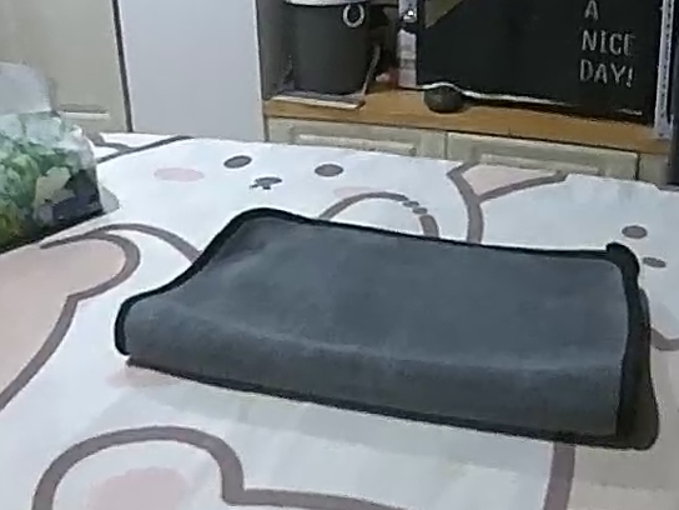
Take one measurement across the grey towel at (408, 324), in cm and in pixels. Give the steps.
Real size ≈ 30.2 cm
Edge pixels: (137, 297), (647, 348)
Size in pixels = √((647 - 137)² + (348 - 297)²) = 513 px
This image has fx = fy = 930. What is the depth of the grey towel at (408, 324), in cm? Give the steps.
Depth = focal length · real size / size in pixels = 930 · 30.2 / 513 = 54.7 cm
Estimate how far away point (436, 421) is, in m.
0.495
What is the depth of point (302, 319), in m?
0.557
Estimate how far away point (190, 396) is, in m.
0.513
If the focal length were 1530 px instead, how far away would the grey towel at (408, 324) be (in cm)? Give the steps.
Depth = focal length · real size / size in pixels = 1530 · 30.2 / 513 = 90.1 cm
